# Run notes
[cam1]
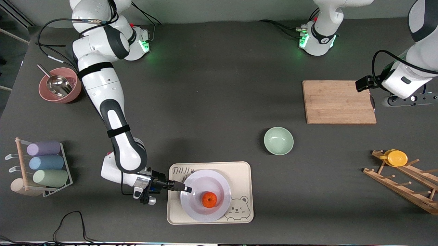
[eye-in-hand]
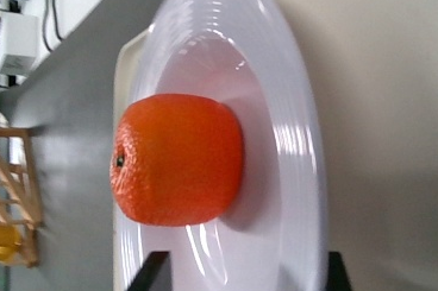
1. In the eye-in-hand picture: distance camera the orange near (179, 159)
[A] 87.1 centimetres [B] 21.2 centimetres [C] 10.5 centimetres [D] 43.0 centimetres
[B]
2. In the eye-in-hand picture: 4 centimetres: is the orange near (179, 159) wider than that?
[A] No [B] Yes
[B]
